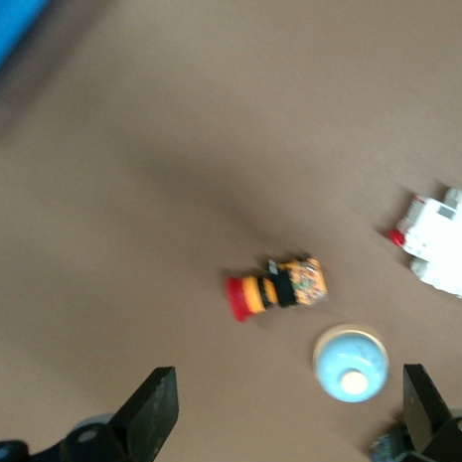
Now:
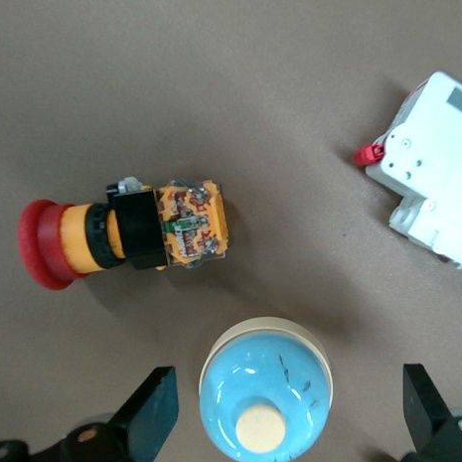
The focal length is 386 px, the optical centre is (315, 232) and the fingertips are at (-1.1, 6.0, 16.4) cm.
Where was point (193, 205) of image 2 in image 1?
[308, 274]
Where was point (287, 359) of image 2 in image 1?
[361, 347]
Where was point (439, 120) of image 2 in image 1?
[433, 222]
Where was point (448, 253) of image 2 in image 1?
[443, 289]
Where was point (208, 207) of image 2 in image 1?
[315, 274]
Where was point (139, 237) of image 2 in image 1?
[283, 294]
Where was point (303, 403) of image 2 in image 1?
[374, 369]
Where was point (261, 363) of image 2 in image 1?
[349, 350]
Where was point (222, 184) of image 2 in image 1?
[316, 255]
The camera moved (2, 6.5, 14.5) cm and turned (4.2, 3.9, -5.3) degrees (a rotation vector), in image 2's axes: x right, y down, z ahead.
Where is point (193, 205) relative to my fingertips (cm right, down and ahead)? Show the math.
Same point in image 1: (308, 274)
Lens distortion: small
Without the rotation = (308, 274) rotated by (-4.2, -3.9, 5.3) degrees = (276, 301)
Shift in y = 301 - 205 = 96 px
Pixels from centre = 301 - 232 = 69 px
Depth = (focal length * move down - pixels from centre * move ahead) / shift = (386 * 6.5 - 69 * 14.5) / 96 = (2509 - 1000.5) / 96 = 1508.5 / 96 = 15.7 cm
Right of the camera = (x - centre x) * depth / focal length = (193 - 315) * 15.7 / 386 = -5.0 cm
Down from the camera = (y - centre y) * depth / focal length = (205 - 232) * 15.7 / 386 = -1.1 cm
From the fingertips = (right, down, depth) - fingertips = (-5.0, -1.1, 15.7) - (-1.1, 6.0, 16.4) = (-3.9, -7.1, -0.7) cm
Is that point where the fingertips would close? no
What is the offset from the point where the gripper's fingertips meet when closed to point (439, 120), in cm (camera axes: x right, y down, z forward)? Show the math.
Same point in image 1: (433, 222)
Lens distortion: small
Without the rotation = (433, 222) rotated by (-4.2, -3.9, 5.3) degrees = (404, 260)
Shift in y = 260 - 120 = 140 px
Pixels from centre = 260 - 232 = 28 px
Depth = (focal length * move down - pixels from centre * move ahead) / shift = (386 * 6.5 - 28 * 14.5) / 140 = (2509 - 406) / 140 = 2103 / 140 = 15.0 cm
Right of the camera = (x - centre x) * depth / focal length = (439 - 315) * 15.0 / 386 = 4.8 cm
Down from the camera = (y - centre y) * depth / focal length = (120 - 232) * 15.0 / 386 = -4.4 cm
From the fingertips = (right, down, depth) - fingertips = (4.8, -4.4, 15.0) - (-1.1, 6.0, 16.4) = (5.9, -10.4, -1.4) cm
Is that point where the fingertips would close? no
